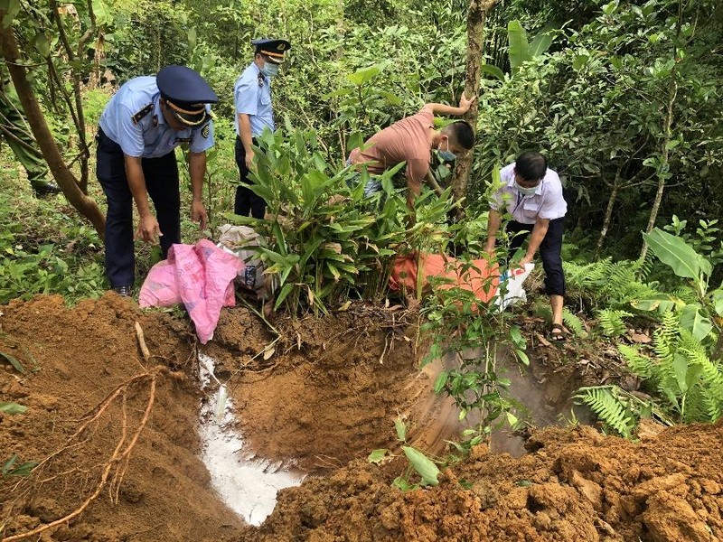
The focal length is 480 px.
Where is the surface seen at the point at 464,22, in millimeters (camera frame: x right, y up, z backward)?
(1277, 3100, -6020)

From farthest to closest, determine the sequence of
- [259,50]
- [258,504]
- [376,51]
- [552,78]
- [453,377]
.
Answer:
[376,51] → [552,78] → [259,50] → [258,504] → [453,377]

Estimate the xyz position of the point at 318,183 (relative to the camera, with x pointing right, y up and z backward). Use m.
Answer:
(-0.27, 0.55, -3.03)

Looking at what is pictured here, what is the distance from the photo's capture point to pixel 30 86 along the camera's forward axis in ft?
8.89

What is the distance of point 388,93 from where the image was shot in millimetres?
4145

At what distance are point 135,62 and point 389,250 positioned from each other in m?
7.61

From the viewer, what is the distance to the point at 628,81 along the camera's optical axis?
3865mm

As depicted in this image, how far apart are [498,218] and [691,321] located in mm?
1511

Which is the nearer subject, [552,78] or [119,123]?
[119,123]

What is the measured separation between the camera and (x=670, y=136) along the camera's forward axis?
12.2 feet

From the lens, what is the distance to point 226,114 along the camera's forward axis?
786cm

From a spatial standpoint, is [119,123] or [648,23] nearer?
[119,123]

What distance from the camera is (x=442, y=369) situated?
10.5 feet

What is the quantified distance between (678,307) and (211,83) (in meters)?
6.33

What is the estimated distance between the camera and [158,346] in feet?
9.34

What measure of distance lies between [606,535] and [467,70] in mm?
2965

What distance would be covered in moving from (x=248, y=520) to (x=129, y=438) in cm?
76

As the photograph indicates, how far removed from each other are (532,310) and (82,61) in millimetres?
3503

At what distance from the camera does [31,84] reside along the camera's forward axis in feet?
10.1

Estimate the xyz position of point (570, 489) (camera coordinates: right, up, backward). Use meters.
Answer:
(0.70, -0.73, -1.61)

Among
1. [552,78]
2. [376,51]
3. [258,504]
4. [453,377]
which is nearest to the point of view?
[453,377]

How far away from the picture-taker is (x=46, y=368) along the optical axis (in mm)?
2344

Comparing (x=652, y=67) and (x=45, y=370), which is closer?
(x=45, y=370)
